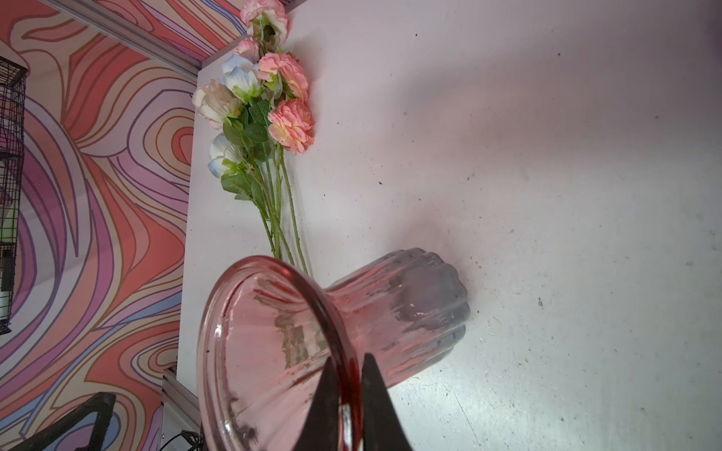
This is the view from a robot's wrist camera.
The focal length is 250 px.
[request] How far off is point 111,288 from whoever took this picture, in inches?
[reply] roughly 21.8 inches
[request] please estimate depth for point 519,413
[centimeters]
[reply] roughly 22.5 centimeters
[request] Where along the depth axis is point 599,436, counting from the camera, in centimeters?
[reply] roughly 19.6 centimeters
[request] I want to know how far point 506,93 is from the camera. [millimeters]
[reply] roughly 246 millimeters
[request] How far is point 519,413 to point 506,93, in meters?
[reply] roughly 0.280 meters
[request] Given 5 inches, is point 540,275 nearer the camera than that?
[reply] no
